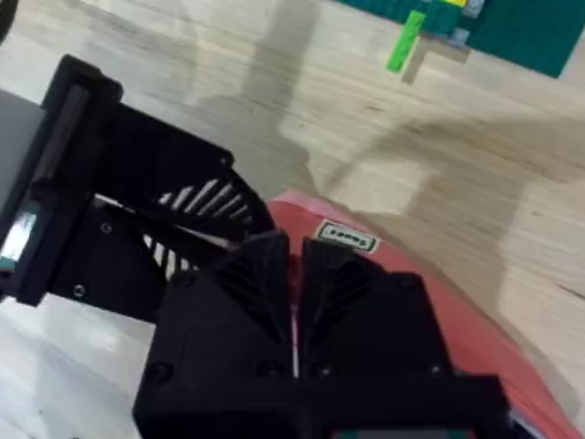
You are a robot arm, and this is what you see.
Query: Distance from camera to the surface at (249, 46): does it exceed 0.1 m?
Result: Yep
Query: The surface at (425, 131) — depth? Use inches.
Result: 11.3 in
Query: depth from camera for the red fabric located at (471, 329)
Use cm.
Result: 23.7 cm
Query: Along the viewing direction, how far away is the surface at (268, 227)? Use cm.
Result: 22.8 cm
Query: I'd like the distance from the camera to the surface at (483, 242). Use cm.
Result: 28.1 cm
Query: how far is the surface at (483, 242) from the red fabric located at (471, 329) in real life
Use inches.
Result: 2.7 in
